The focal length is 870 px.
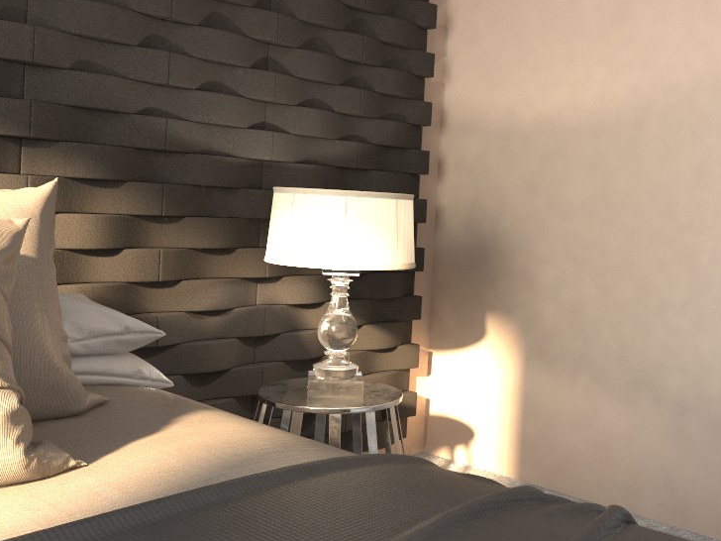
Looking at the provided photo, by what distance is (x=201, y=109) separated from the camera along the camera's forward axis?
281cm

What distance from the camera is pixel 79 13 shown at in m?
2.52

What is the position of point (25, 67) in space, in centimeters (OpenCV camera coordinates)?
(-89, -55, 247)

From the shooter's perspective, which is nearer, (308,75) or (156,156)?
(156,156)

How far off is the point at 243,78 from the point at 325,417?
1168 mm

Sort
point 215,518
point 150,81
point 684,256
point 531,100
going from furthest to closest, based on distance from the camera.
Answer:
point 531,100 > point 684,256 > point 150,81 > point 215,518

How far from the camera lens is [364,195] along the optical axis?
2.54 metres

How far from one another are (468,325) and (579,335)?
21.5 inches

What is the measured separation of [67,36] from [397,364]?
175cm

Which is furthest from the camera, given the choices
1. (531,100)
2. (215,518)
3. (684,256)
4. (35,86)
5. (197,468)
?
(531,100)

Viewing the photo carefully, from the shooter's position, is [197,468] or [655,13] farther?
[655,13]

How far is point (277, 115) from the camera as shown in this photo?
3.05 m

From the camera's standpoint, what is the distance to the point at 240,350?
3031 millimetres

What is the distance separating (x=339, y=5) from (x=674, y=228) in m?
1.45

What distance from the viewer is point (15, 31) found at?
2.40 meters

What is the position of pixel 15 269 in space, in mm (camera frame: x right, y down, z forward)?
(-605, -5, 1654)

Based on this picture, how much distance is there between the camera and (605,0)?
3.11m

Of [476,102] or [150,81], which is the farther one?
[476,102]

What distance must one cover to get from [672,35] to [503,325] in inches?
51.5

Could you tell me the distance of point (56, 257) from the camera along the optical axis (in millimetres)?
2557

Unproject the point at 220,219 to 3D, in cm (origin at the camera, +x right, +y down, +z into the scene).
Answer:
(-44, -17, 289)

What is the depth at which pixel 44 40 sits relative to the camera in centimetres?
245

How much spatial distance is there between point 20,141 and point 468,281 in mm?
1817
